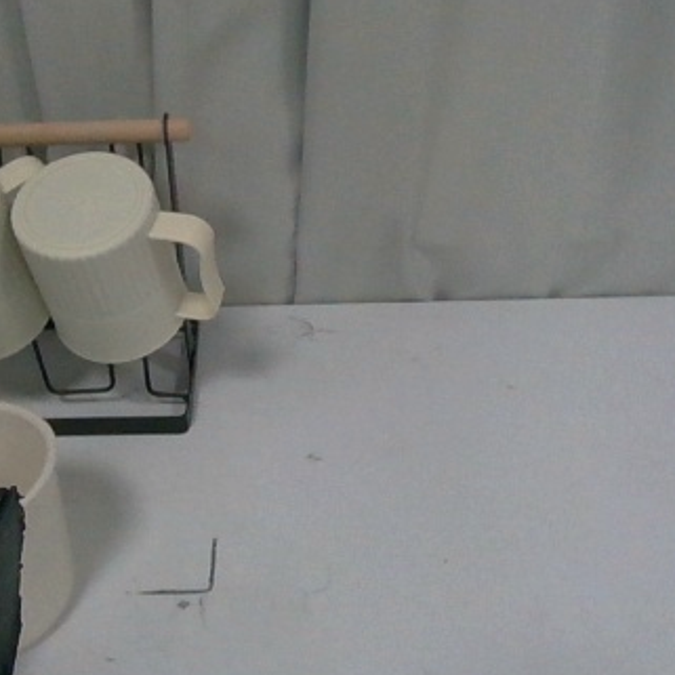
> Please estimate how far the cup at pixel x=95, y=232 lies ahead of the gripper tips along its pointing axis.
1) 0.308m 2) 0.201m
1
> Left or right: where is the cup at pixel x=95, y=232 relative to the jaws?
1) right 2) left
2
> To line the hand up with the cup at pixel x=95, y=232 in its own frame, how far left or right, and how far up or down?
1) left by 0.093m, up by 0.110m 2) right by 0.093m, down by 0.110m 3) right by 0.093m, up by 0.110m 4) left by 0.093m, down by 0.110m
4
